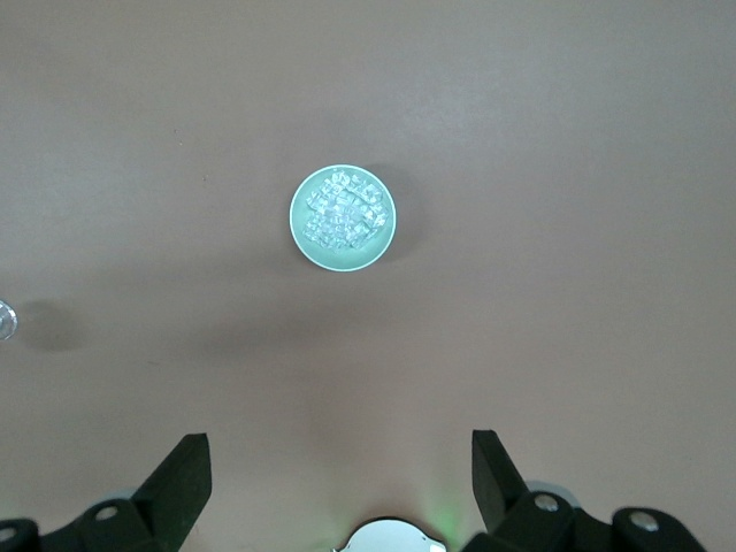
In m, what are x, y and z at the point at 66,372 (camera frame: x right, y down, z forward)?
(-0.474, 0.147, 0.687)

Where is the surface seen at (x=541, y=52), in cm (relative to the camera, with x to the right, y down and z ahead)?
(21.4, -28.3, 55.3)

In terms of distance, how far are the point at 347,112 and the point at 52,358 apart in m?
0.58

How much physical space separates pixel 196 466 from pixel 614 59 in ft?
2.10

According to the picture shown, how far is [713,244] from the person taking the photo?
1.972ft

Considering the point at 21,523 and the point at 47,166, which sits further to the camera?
the point at 47,166

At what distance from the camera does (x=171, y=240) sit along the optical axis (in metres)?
0.63

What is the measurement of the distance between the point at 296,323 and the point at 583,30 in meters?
0.54

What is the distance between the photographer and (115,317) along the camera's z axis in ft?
2.17

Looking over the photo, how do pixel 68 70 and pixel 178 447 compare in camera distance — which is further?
pixel 68 70

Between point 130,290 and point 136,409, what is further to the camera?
point 136,409

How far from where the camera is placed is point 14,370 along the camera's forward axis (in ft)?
2.26

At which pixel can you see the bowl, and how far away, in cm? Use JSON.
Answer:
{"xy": [303, 237], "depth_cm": 58.3}

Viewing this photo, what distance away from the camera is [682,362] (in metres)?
0.64

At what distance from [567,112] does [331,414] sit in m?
0.54

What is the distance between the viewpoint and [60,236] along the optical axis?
63.4 cm

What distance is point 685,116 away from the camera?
1.850ft

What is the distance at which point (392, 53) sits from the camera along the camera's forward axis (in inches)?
22.06

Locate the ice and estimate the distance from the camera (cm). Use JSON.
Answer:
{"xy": [342, 214], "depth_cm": 58.4}
